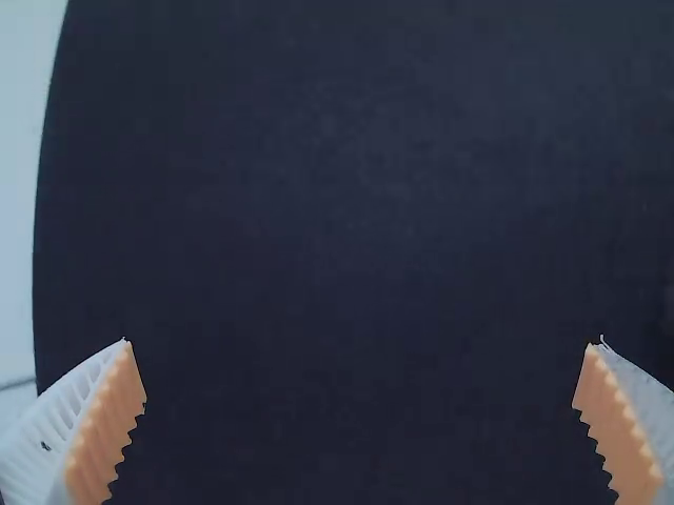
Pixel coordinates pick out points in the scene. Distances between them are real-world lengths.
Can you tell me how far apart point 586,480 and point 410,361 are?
4.60 inches

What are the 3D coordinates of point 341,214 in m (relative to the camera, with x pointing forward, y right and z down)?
(0.341, -0.013, -0.029)

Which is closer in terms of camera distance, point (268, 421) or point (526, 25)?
point (268, 421)

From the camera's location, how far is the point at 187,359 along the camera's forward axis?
1.100ft

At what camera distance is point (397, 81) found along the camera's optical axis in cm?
36.1

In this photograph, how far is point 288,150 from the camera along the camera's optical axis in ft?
1.195

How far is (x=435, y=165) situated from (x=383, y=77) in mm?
76

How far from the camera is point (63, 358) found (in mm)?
360

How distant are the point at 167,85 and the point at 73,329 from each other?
20.1cm

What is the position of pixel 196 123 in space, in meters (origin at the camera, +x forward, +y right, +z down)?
(0.392, -0.120, -0.100)

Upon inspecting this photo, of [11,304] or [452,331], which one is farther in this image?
[11,304]

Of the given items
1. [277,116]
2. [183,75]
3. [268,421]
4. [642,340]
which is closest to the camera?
[642,340]

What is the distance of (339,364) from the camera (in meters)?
0.312

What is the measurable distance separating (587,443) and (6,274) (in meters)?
0.444

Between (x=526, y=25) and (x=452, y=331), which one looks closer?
(x=452, y=331)

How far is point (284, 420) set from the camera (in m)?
0.309

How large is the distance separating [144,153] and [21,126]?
0.195 metres

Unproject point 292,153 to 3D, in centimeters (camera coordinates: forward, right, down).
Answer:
(36.3, -4.5, -7.0)

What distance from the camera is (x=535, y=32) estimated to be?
0.350 m

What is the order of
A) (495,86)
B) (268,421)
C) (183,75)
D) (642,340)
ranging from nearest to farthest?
1. (642,340)
2. (268,421)
3. (495,86)
4. (183,75)

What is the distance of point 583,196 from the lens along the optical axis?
308 mm

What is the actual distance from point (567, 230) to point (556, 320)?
51mm

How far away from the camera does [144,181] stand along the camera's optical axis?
38.8cm
